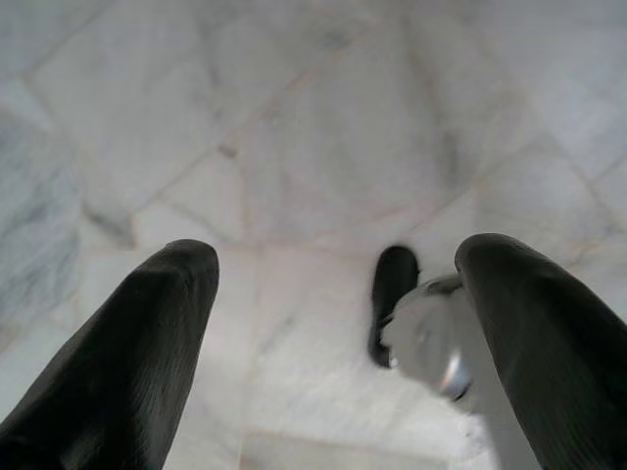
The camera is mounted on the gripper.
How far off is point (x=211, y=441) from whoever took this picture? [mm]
659 mm from the camera.
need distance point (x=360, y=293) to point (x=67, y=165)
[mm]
Around 531 mm.
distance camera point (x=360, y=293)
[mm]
638 mm, roughly.
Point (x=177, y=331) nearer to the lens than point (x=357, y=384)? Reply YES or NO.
YES
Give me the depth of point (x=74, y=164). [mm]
666 mm or so.
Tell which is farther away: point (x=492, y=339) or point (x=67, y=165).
Point (x=67, y=165), I'd say.
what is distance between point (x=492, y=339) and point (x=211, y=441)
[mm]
~688 mm
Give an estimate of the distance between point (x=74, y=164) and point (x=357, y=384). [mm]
Approximately 591 mm.
